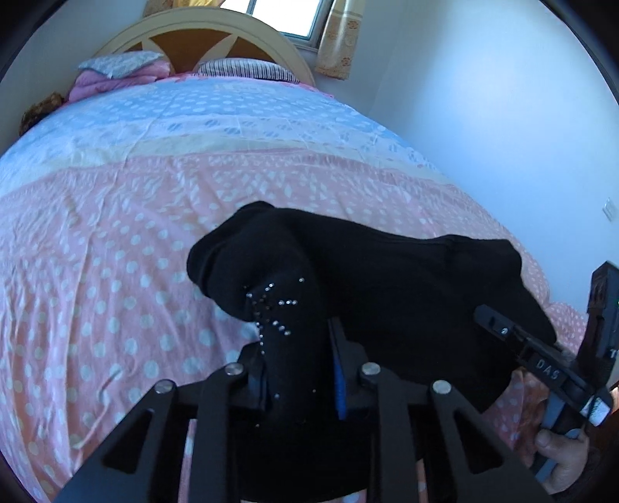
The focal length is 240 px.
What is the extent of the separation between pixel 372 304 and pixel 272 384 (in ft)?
0.285

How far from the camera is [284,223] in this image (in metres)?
0.136

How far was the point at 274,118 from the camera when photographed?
0.472 m

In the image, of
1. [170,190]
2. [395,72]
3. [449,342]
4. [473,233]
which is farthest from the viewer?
[395,72]

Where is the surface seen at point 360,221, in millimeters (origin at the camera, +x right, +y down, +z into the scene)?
(60, -44, 237)

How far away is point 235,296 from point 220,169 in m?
0.206

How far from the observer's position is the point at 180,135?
31.8 cm

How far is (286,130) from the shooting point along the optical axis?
1.382ft

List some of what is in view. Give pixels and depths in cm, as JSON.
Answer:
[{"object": "black pants", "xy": [387, 279], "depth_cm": 14.7}, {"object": "bed", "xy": [115, 231], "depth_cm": 15.9}]

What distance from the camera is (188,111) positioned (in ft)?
1.388

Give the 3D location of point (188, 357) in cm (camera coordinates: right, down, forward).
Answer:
(-6.3, 5.2, 11.4)

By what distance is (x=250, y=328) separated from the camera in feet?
0.440

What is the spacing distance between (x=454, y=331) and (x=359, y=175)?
0.865ft

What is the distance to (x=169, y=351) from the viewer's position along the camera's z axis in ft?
0.369

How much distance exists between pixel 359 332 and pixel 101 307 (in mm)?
171

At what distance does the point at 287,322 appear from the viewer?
91 millimetres

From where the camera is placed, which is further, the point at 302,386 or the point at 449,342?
the point at 449,342

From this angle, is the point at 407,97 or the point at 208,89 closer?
the point at 208,89
